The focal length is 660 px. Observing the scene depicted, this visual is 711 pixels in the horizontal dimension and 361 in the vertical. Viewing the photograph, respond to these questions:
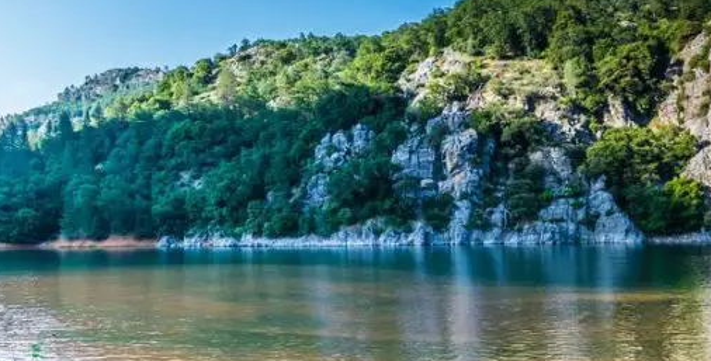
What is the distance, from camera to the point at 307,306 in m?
31.4

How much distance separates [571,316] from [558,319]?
874 mm

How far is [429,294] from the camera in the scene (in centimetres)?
3600

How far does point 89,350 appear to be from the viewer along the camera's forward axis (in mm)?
22032

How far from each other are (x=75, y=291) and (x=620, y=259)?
47.3m

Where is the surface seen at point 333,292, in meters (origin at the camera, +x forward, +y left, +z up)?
(37.42, 1.20, -6.54)

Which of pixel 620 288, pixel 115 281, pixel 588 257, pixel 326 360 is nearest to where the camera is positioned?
pixel 326 360

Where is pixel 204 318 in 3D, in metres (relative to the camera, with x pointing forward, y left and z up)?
(28.40, 6.51, -6.04)

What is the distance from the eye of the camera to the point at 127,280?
47.9m

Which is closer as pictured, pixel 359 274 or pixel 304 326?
pixel 304 326

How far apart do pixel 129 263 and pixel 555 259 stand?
4425 centimetres

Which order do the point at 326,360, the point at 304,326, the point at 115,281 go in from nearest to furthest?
the point at 326,360, the point at 304,326, the point at 115,281

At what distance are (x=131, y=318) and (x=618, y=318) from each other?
2052 cm

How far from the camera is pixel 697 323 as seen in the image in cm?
2363

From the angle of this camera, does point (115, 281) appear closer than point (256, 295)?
No

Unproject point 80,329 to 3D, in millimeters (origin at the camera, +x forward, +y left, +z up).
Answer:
(26125, 10855, -5974)

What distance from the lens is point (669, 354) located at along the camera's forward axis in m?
18.6

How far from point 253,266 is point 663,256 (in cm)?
4031

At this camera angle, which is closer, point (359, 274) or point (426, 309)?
point (426, 309)

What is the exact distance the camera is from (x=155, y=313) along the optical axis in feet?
98.2

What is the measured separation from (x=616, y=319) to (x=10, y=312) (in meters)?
27.5

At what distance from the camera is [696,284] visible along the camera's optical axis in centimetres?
3684

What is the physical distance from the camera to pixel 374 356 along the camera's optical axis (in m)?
20.1
